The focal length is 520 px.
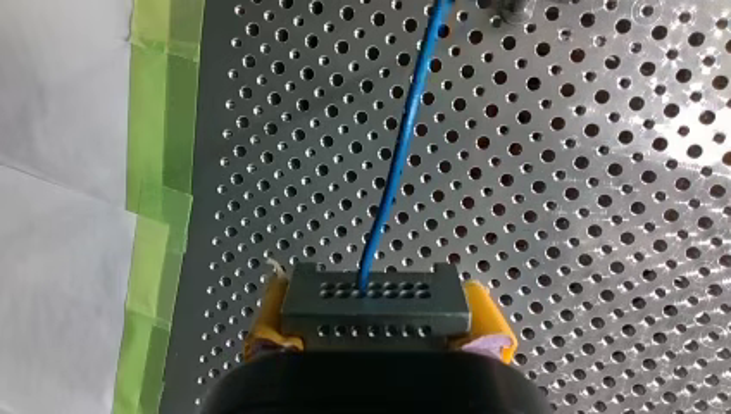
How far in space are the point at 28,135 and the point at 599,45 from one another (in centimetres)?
40.3

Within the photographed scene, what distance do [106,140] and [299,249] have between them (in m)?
0.161

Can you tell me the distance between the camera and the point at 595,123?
31.4 cm

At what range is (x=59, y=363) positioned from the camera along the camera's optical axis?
0.451 m

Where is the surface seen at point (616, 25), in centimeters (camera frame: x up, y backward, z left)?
(11.2, -29.8, -14.2)

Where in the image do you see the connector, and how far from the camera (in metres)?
[376,299], 0.116 metres

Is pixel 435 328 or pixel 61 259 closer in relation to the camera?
pixel 435 328

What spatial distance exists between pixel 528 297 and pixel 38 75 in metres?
0.381

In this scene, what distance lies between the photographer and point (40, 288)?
436 mm

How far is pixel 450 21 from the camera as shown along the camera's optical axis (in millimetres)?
314

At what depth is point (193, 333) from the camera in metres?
0.408

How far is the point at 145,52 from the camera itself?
0.355m

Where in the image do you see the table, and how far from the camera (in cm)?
(606,214), 32.7 cm

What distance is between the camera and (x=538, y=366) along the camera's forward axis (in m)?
0.362

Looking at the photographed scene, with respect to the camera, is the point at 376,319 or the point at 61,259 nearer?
the point at 376,319

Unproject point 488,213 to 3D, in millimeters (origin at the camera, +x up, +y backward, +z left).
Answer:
(6, -340, -79)

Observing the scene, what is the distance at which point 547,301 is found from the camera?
34.8 centimetres

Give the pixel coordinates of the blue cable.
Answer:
(397,164)

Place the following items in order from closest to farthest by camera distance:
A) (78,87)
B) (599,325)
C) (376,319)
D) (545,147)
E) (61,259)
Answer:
(376,319) < (545,147) < (599,325) < (78,87) < (61,259)

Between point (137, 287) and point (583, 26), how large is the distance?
0.362 meters
